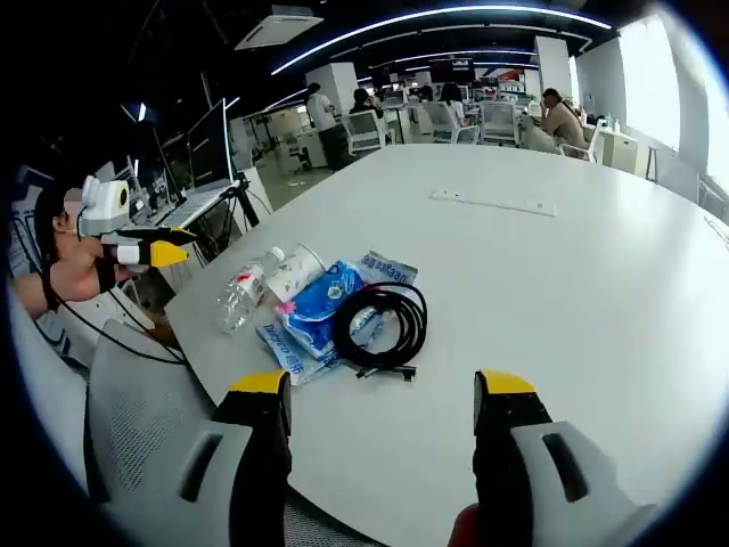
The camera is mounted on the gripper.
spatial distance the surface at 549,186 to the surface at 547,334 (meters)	0.480
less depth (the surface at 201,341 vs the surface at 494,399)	surface at 494,399
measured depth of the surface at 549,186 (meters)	0.491
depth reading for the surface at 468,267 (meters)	0.333
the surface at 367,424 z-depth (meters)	0.193
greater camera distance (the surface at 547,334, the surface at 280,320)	surface at 280,320
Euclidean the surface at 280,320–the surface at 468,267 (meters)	0.275
